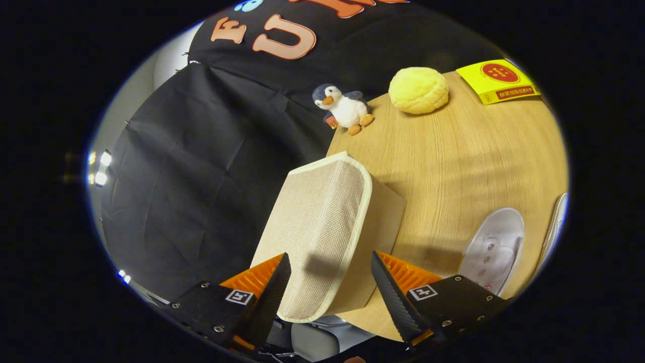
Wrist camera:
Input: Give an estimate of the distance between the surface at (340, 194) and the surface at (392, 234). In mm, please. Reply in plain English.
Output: The vector from the surface at (340, 194) to the surface at (392, 234) has a length of 146 mm.
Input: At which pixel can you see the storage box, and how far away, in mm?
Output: (328, 227), 177 mm
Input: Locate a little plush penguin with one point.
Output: (342, 106)
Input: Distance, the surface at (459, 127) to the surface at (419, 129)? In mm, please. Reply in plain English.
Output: The Euclidean distance from the surface at (459, 127) to the surface at (419, 129) measures 110 mm.
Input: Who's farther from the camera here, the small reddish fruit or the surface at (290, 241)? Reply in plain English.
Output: I don't see any small reddish fruit in this image.
